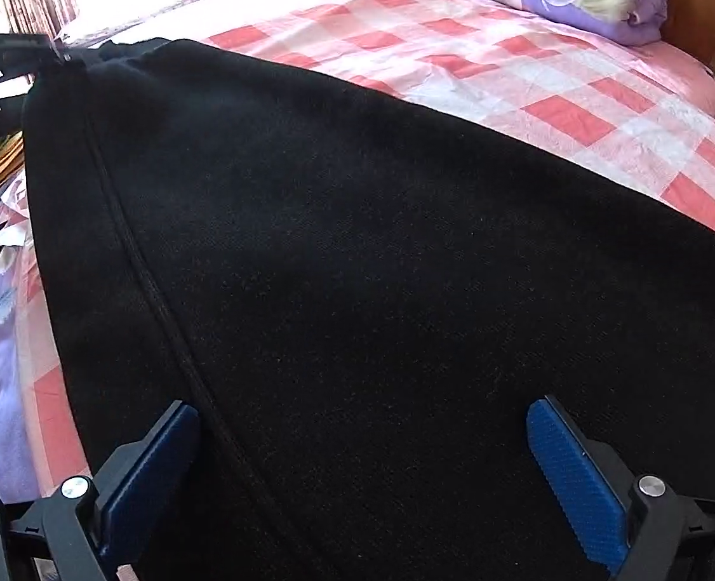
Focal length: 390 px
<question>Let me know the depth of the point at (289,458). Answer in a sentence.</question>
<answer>The depth is 10.2 cm.</answer>
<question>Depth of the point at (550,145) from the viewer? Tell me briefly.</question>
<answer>Close to 20.3 cm.</answer>
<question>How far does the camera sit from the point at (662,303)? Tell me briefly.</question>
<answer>12.6 cm or so.</answer>
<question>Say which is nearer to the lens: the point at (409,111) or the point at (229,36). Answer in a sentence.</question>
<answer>The point at (409,111) is closest.</answer>
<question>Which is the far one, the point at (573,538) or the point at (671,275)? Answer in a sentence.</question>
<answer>That would be the point at (671,275).</answer>
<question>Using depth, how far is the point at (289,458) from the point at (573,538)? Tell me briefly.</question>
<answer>Around 8.7 cm, point to point.</answer>
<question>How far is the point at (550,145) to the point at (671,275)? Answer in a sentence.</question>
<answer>That's roughly 10.9 cm.</answer>
